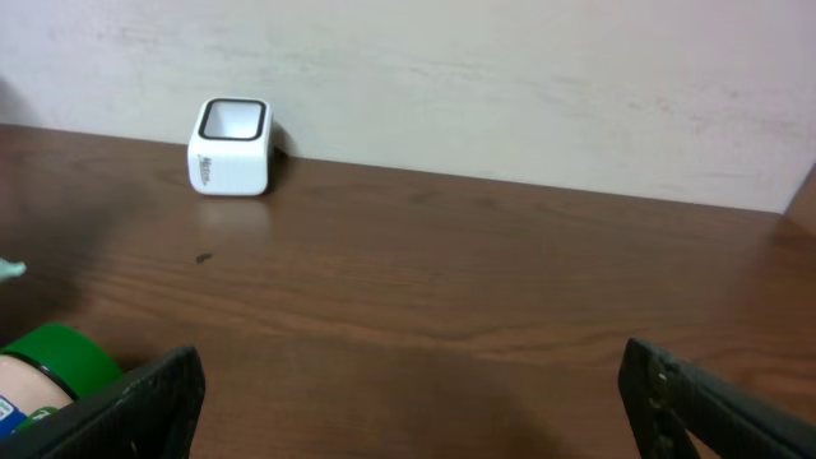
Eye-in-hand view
Are the gripper fingertips closer than 10 centimeters to the jar?
(A) No
(B) Yes
=> A
